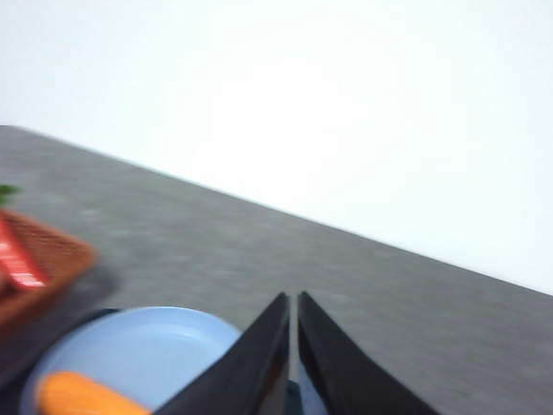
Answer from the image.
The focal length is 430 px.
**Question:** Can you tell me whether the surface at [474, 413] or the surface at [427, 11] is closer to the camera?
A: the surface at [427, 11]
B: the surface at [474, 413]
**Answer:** B: the surface at [474, 413]

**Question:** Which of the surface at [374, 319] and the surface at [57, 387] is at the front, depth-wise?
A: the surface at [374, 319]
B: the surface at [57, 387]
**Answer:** B: the surface at [57, 387]

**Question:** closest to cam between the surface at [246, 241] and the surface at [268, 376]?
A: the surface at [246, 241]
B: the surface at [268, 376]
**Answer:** B: the surface at [268, 376]

